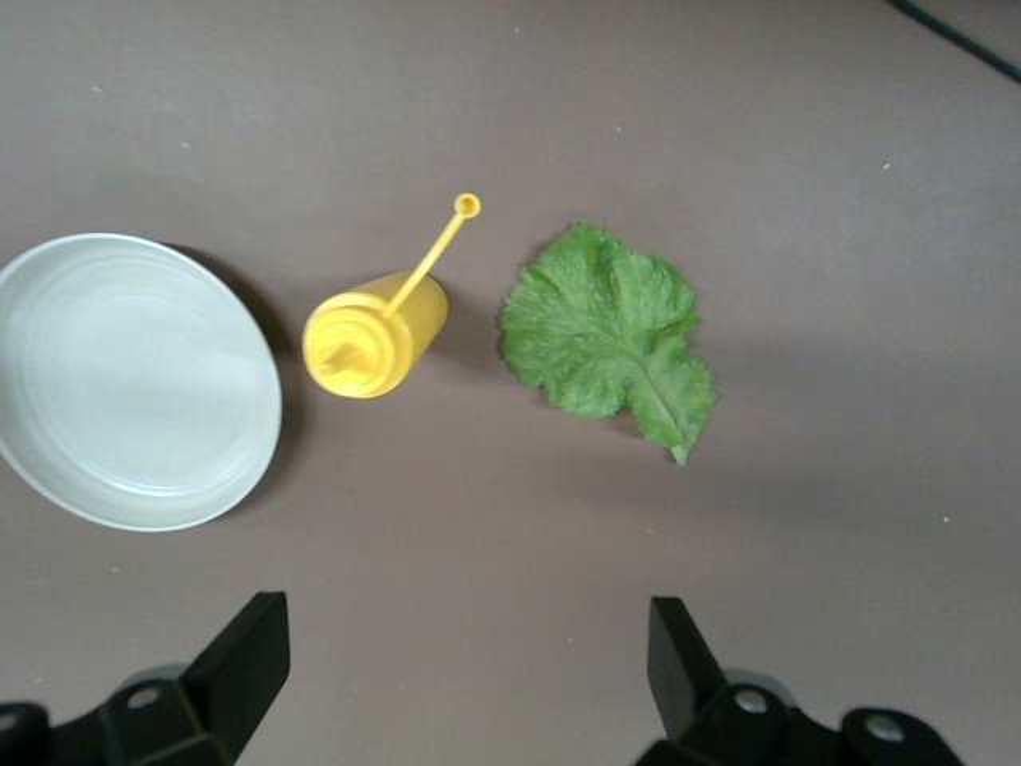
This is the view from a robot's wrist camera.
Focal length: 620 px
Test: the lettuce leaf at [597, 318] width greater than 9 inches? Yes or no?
No
